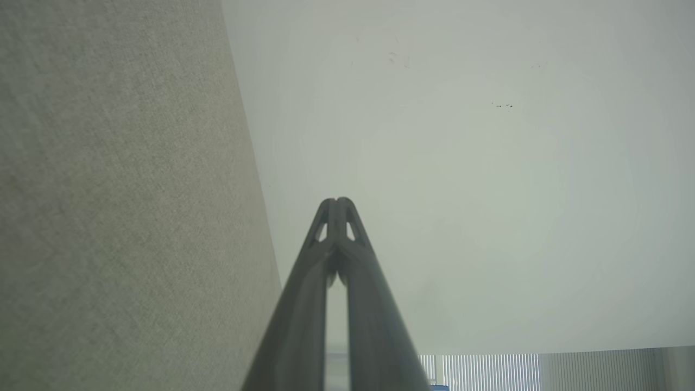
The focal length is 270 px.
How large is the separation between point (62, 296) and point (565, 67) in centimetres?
74.6

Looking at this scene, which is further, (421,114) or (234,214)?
(421,114)

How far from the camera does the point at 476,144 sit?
0.60 metres

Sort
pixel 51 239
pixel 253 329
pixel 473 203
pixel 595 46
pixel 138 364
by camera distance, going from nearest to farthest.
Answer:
pixel 51 239 < pixel 138 364 < pixel 253 329 < pixel 595 46 < pixel 473 203

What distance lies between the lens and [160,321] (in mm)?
193

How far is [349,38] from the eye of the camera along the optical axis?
1.597 ft

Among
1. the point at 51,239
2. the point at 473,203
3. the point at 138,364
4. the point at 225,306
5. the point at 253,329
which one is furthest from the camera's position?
the point at 473,203

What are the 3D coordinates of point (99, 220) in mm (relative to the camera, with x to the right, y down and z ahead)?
(-139, 19, 144)

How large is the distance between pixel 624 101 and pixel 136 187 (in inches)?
32.89

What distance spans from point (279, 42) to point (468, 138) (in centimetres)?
44.2

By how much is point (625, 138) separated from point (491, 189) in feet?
1.03

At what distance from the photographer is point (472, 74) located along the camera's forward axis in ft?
1.71

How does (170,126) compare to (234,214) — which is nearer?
(170,126)

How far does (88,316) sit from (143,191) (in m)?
0.08

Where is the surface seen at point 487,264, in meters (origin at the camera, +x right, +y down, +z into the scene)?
(0.440, 0.246, 0.817)

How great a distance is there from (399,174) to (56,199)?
1.950ft

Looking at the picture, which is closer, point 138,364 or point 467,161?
point 138,364

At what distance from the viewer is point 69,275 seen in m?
0.13

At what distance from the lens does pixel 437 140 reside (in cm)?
60.0

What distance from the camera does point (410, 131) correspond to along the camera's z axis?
588 millimetres

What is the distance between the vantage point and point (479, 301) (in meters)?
0.86

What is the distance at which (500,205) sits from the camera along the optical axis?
2.276 feet

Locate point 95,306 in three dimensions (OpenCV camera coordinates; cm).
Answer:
(-14.1, 6.8, 14.2)
